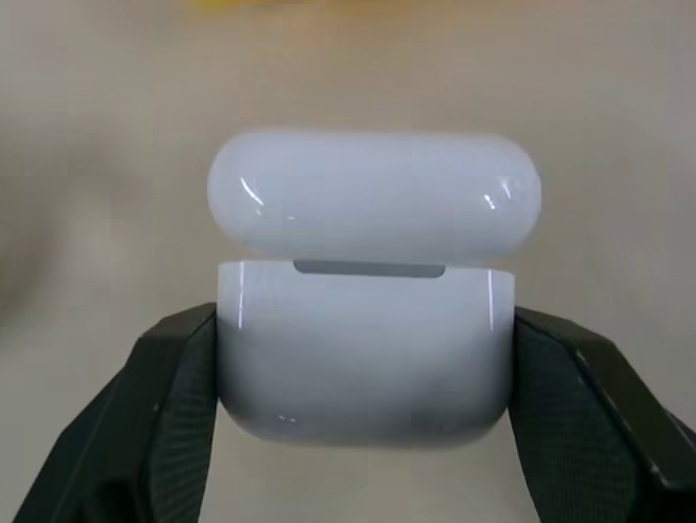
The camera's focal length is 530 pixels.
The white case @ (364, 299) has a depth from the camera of 8.3 cm.
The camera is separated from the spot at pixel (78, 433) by 6.3 cm.
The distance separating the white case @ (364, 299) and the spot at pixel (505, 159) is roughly 3.0 cm.
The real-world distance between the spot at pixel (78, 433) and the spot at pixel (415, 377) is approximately 4.7 cm.
